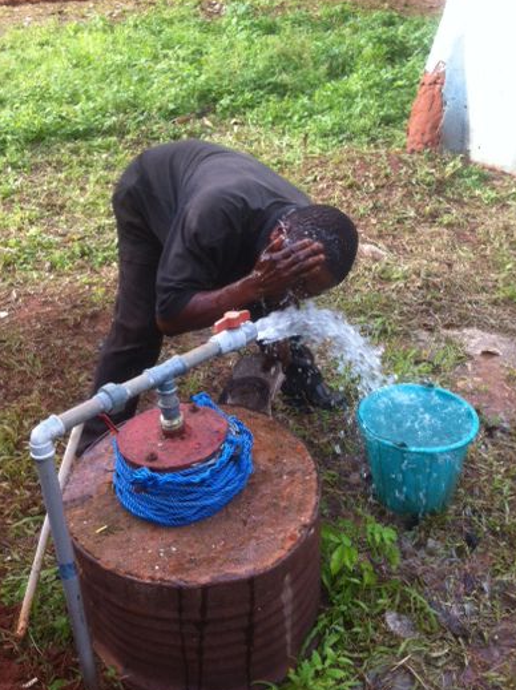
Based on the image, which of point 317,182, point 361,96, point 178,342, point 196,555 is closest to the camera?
point 196,555

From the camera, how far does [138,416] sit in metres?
2.41

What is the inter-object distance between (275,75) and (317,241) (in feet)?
20.1

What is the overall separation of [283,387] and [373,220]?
224 centimetres

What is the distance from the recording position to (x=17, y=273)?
199 inches

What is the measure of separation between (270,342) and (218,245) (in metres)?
0.85

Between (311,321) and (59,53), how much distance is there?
22.9 feet

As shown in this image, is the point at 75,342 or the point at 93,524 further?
the point at 75,342

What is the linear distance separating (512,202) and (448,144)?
98 centimetres

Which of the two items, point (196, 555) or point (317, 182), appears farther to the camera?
point (317, 182)

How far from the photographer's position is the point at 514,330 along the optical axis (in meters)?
4.31

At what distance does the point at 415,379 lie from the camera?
3833mm

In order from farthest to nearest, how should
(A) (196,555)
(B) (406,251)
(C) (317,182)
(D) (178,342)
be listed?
(C) (317,182)
(B) (406,251)
(D) (178,342)
(A) (196,555)

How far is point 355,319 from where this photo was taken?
14.3ft

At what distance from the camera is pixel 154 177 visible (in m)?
3.05

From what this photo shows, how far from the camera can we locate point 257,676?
233 cm

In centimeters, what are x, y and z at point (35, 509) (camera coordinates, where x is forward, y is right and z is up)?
(315, -88, -65)

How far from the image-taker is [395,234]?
17.6ft

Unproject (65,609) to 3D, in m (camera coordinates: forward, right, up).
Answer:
(2.64, -0.64, -0.88)

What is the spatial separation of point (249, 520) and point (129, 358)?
1.23 meters

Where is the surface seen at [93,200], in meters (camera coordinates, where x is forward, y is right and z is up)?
(5.94, -1.23, 1.08)

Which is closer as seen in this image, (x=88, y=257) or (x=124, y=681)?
(x=124, y=681)

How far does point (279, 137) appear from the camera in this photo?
6.87m
